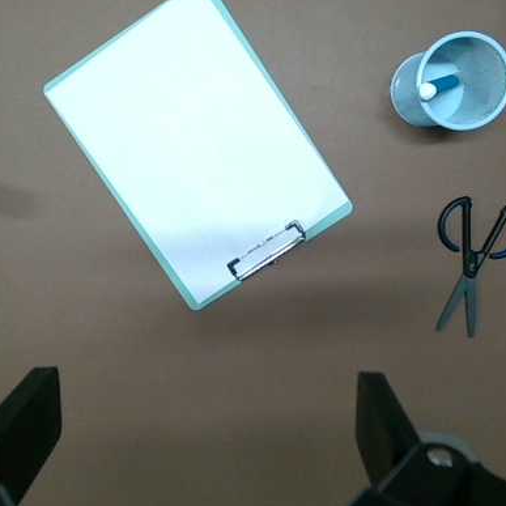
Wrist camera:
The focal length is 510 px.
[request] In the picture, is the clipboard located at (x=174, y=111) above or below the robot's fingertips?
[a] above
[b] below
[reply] a
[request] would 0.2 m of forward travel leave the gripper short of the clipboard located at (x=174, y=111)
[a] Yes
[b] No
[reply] a
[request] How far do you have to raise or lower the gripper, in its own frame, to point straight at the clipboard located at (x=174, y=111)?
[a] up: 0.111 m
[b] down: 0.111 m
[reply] a
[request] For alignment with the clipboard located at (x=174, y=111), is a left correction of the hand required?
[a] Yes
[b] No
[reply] a
